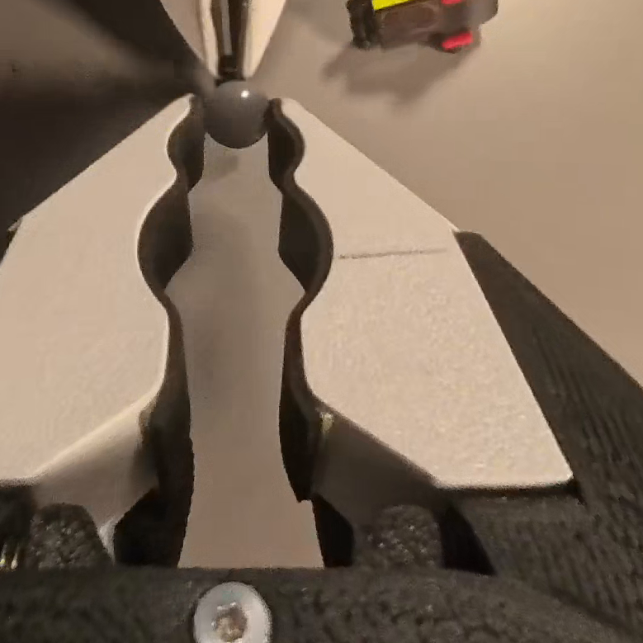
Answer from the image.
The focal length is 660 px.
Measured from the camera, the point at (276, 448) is 0.17 m away.
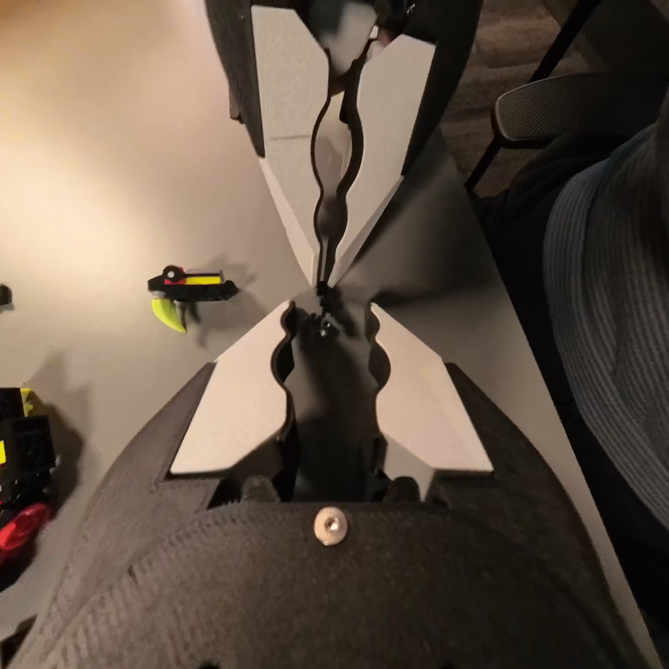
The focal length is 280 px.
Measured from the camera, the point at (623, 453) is 0.17 m away.
